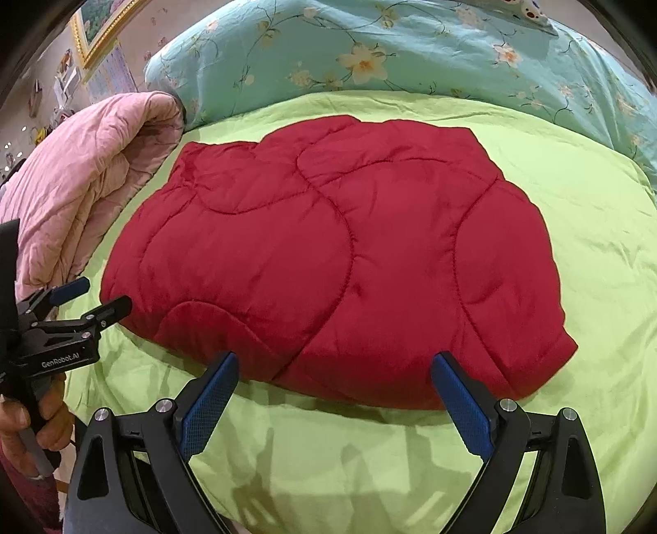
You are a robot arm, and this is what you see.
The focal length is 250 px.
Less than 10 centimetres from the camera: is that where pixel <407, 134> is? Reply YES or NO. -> NO
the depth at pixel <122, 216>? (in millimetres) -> 476 millimetres
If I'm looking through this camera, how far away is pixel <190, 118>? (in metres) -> 0.570 metres
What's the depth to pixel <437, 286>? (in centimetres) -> 13.6 centimetres
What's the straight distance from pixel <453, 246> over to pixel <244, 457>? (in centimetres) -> 22.0 centimetres
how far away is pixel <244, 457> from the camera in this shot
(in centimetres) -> 16.0 centimetres
